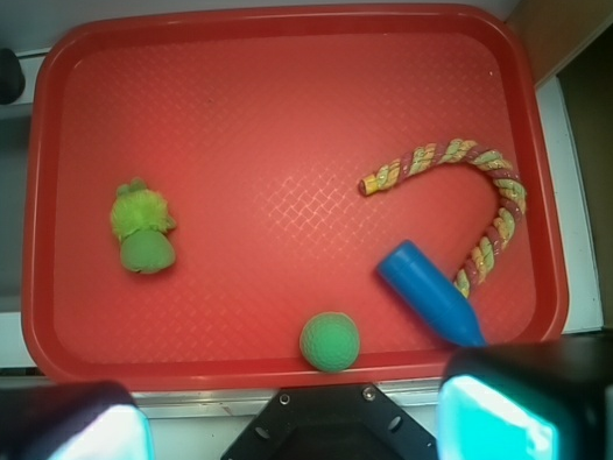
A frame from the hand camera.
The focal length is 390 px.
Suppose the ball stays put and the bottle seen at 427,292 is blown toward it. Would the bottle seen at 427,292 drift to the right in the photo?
No.

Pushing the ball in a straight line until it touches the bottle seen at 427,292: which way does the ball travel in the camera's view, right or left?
Right.

